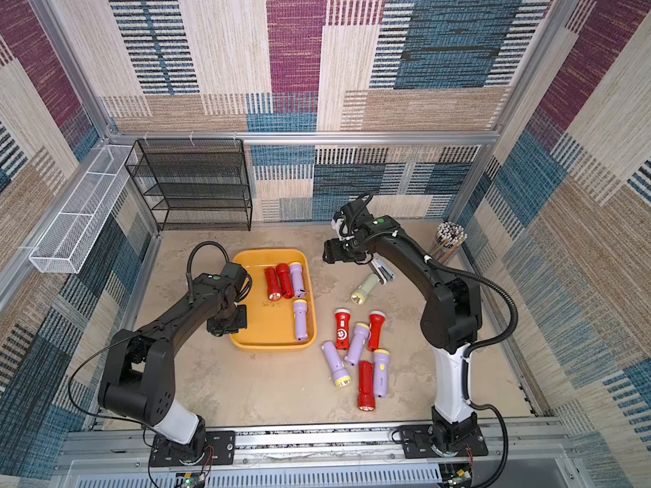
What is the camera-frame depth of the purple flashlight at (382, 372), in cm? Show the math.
Actual size ≈ 12.6 cm
Opposite edges: (382, 348), (382, 397)
Apparent size = 397 - 348 = 49 px
Focal length ≈ 310 px
Depth = focal length · actual size / apparent size = 310 · 12.6 / 49 = 79.7 cm
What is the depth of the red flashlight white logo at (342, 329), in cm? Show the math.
Actual size ≈ 12.1 cm
Opposite edges: (342, 308), (342, 350)
Apparent size = 350 - 308 = 42 px
Depth = focal length · actual size / apparent size = 310 · 12.1 / 42 = 89.3 cm
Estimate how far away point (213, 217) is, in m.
1.231
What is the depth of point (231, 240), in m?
1.182
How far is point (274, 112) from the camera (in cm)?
91.1
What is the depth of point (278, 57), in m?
0.794
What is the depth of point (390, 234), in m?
0.663
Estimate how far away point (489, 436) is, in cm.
76.8
